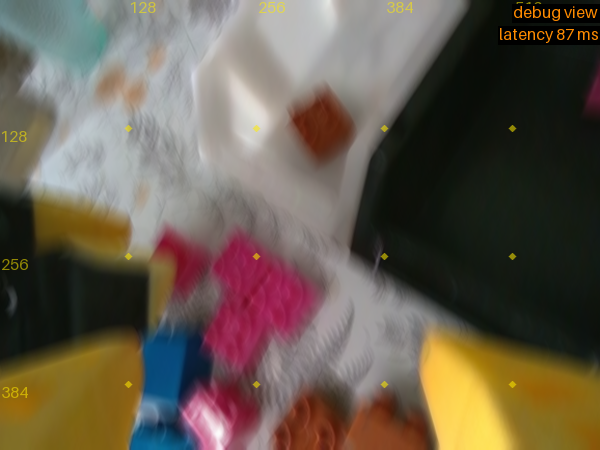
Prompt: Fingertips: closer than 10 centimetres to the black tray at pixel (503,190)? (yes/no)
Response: no

